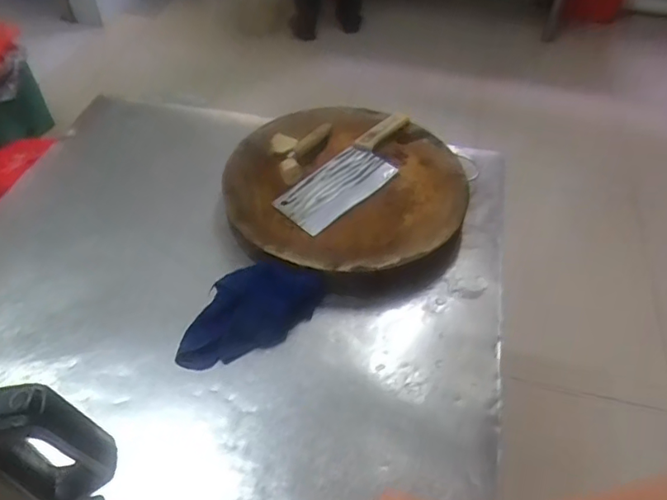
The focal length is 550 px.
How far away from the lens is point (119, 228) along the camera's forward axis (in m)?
0.87

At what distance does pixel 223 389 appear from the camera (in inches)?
26.42

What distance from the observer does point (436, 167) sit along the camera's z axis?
952 millimetres

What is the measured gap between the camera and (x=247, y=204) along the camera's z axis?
2.743ft

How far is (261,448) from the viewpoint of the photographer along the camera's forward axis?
2.057ft

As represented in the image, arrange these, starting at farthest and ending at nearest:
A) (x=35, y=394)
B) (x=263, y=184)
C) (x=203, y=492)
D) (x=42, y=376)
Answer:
(x=263, y=184) → (x=42, y=376) → (x=203, y=492) → (x=35, y=394)

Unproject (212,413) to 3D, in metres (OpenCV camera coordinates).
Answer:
(-0.145, 0.196, 0.654)

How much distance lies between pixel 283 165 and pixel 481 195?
35.9cm

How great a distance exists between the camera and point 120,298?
75.8 cm

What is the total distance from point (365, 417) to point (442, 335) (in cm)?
16.1

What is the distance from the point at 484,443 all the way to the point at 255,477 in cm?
27.6

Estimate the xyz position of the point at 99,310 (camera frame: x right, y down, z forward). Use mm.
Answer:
(-316, 82, 736)

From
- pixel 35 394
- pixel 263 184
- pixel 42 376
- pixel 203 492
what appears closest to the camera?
pixel 35 394

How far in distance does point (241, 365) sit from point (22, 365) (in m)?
0.29

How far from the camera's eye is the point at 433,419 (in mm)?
672

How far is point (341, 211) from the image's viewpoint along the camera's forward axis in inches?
34.17

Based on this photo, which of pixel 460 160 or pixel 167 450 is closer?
pixel 167 450

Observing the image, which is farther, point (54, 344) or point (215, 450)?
point (54, 344)

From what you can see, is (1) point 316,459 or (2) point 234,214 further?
(2) point 234,214

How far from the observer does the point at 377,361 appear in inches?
28.82

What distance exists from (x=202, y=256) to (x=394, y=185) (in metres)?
0.32

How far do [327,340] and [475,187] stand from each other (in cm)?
41.3

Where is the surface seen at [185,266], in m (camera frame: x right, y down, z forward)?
(-0.226, 0.026, 0.831)
